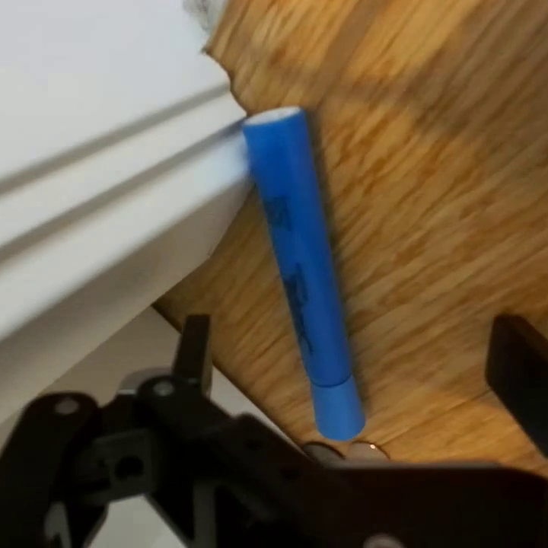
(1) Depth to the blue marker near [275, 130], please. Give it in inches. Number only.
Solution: 6.1
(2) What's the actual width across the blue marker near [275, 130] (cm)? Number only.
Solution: 1.6
